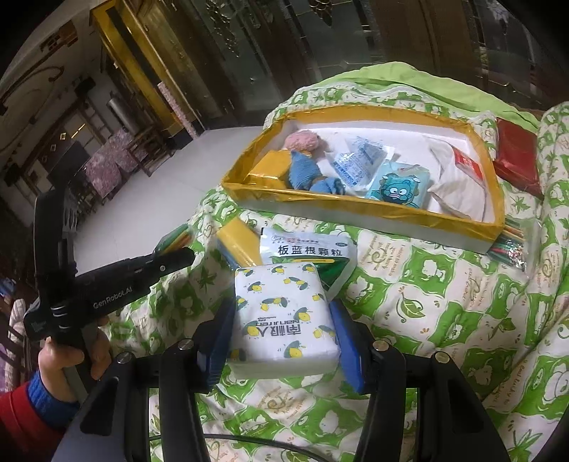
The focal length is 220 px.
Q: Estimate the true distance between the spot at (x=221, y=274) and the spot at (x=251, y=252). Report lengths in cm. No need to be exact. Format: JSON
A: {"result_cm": 5}
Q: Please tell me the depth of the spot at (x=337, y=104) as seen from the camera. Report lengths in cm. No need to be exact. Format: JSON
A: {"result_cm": 34}
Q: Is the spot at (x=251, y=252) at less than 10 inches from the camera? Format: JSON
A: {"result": true}
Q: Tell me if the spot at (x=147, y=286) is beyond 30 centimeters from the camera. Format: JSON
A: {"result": false}
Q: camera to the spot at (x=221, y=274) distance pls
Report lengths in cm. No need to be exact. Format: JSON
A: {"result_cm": 23}
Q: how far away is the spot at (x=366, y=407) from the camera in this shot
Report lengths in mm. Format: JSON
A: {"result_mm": 108}
